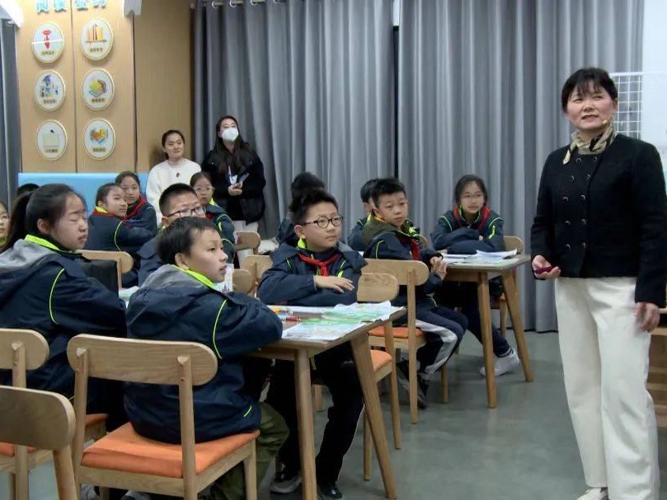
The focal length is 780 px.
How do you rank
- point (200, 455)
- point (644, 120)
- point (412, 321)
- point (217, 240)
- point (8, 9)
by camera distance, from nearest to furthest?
point (200, 455) < point (217, 240) < point (412, 321) < point (644, 120) < point (8, 9)

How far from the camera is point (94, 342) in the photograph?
1.91 metres

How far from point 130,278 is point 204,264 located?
2.10m

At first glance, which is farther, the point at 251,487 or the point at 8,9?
the point at 8,9

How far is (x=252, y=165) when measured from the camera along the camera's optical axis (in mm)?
6028

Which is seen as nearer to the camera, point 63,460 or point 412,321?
point 63,460

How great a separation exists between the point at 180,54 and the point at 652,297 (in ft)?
16.5

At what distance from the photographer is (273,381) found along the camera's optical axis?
2726 mm

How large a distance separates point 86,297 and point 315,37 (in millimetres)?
4179

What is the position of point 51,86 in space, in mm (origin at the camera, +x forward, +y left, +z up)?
(6320, 2284, 1323)

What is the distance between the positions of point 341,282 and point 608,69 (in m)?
3.21

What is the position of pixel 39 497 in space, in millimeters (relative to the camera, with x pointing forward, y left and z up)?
(2770, 1045, -881)

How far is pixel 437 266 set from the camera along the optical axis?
3646mm

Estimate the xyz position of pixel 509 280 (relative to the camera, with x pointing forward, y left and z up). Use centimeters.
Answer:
(412, -94, -16)

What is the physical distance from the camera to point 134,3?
5900 millimetres

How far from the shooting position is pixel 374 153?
5.93 meters

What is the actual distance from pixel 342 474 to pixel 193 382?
1.28m

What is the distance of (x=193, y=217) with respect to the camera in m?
2.36

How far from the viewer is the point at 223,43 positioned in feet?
21.0

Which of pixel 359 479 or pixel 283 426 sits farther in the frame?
pixel 359 479

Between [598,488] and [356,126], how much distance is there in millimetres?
3895

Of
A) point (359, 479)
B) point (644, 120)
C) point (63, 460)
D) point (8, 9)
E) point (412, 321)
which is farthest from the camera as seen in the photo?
point (8, 9)

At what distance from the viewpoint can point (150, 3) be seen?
20.0 ft
